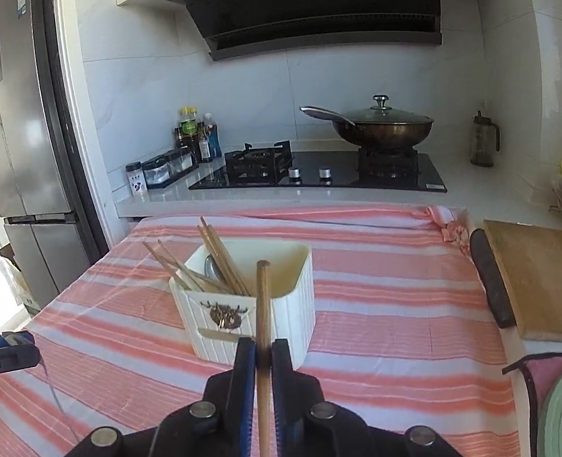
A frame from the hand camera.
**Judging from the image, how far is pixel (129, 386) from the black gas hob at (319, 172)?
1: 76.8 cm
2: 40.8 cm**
1

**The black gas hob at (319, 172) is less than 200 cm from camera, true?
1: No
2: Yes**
2

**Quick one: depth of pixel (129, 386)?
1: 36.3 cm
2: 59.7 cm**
1

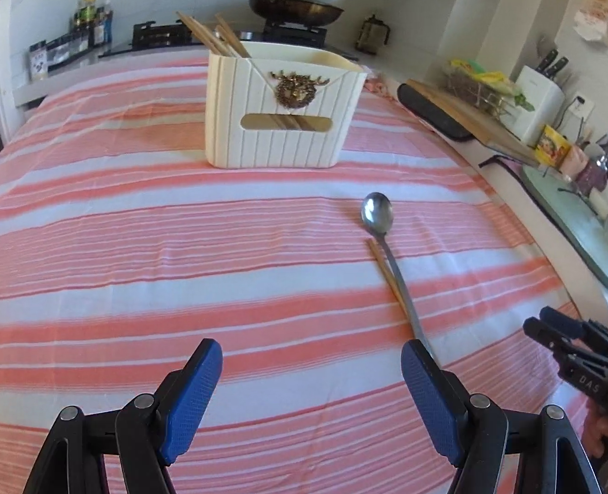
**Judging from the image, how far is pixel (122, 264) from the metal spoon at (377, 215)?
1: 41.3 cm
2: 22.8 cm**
2

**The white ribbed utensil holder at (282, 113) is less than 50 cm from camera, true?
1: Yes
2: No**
1

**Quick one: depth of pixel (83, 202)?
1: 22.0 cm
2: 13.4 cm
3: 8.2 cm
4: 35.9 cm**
1

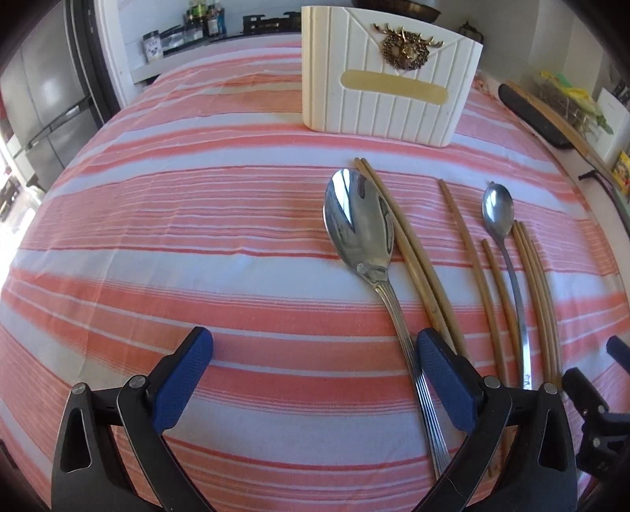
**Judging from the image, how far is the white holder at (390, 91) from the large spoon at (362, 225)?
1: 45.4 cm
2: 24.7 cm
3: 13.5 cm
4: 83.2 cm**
3

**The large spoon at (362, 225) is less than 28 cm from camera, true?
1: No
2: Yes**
2

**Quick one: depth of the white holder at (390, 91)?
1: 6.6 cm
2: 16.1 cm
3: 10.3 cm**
2

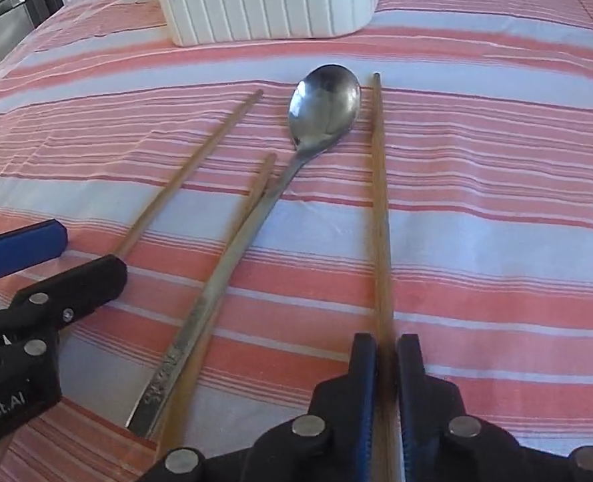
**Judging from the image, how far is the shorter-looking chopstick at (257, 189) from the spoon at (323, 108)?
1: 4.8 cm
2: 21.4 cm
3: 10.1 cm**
1

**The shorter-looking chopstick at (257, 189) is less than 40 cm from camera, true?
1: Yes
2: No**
1

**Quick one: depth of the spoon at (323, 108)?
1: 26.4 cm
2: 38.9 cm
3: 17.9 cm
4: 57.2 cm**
3

